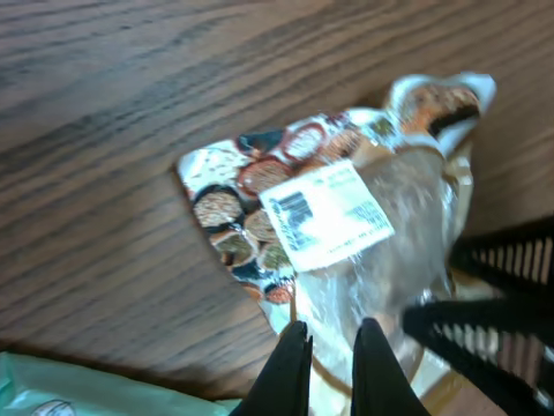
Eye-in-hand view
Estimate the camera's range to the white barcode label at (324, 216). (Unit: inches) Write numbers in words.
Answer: Seven inches.
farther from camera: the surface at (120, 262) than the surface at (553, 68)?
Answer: No.
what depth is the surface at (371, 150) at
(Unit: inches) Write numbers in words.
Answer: Seven inches.
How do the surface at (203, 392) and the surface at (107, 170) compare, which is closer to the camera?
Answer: The surface at (107, 170).
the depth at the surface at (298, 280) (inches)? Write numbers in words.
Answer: Seven inches.
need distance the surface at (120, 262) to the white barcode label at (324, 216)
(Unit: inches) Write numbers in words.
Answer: Three inches.
